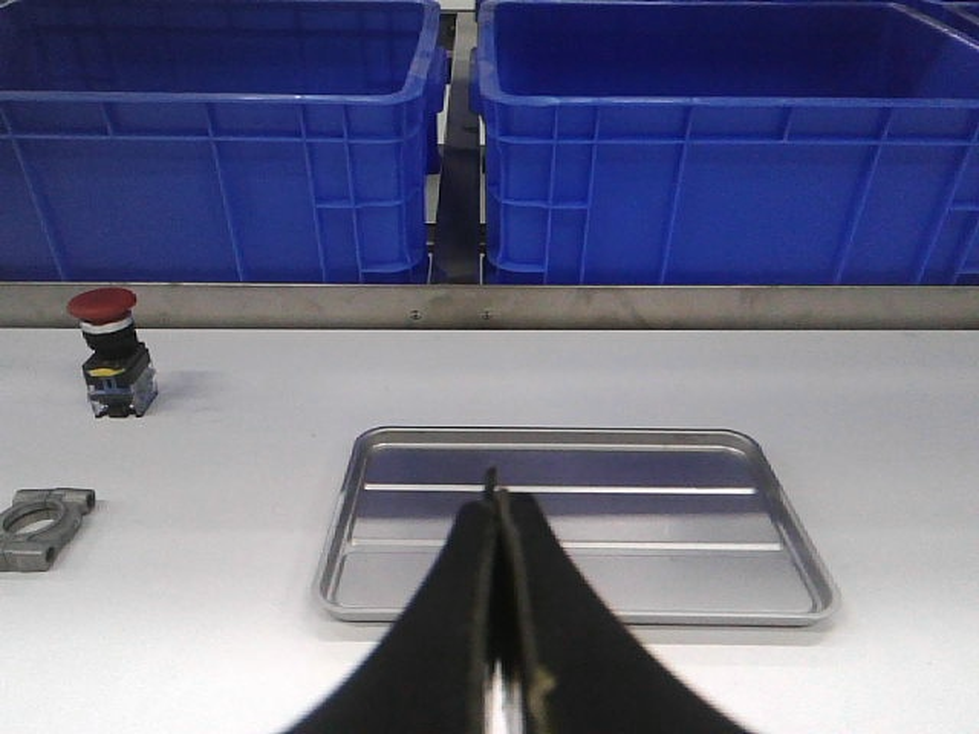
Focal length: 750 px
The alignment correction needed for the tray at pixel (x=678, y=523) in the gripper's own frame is 97 mm right and 148 mm down.
